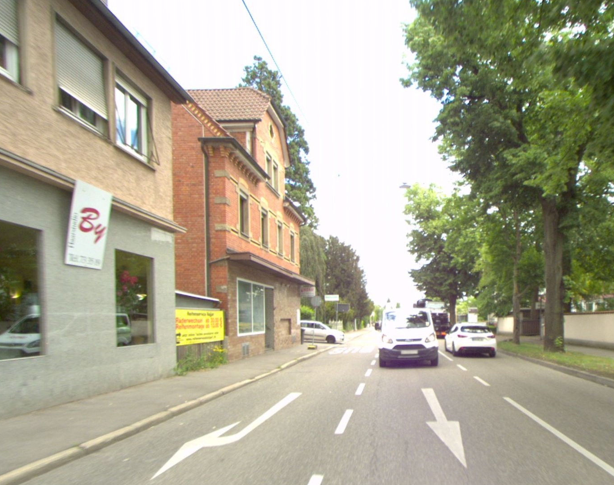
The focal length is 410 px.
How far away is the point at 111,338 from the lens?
9.21 metres

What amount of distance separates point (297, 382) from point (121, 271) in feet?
17.3

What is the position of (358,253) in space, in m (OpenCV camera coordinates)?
(7.92, 1.56, 61.16)

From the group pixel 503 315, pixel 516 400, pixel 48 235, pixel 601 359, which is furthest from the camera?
pixel 503 315

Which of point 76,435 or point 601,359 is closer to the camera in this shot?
point 76,435

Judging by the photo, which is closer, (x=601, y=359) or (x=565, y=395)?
(x=565, y=395)

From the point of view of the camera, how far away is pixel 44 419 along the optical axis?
7277 millimetres

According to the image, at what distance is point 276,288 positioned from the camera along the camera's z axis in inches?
809

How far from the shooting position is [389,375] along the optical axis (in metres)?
11.4

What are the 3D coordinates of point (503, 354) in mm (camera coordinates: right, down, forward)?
(9095, 5019, 17141)

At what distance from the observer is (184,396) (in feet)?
29.8

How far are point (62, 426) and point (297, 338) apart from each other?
57.9 feet

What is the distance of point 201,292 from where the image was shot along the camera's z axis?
49.9 ft

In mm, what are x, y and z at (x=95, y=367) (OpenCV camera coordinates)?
(-4017, 2497, 8661)

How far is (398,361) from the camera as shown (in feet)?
39.7

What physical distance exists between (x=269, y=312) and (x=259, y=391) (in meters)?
9.97

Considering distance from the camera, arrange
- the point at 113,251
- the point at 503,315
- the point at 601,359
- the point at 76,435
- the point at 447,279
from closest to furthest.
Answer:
the point at 76,435 → the point at 113,251 → the point at 601,359 → the point at 503,315 → the point at 447,279

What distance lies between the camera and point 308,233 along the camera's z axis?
37346 mm

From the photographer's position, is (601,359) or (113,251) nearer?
(113,251)

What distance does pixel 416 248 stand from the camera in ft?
145

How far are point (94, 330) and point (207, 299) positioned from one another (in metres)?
6.26

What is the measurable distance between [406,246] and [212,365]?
1387 inches

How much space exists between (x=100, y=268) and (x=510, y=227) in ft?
64.3
